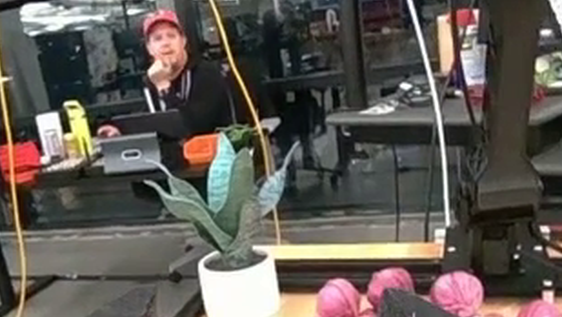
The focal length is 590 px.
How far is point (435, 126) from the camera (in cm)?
127.6
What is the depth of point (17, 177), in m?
2.927
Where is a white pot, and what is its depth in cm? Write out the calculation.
Pixel: (239, 292)
Edge pixels: (200, 287), (277, 287)
Size in pixels = 277 − 200 = 77 px
True size ≈ 10.8 cm
Depth = focal length × true size ÷ size in pixels = 590 × 10.8 ÷ 77 = 82.8 cm
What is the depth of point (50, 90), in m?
4.333
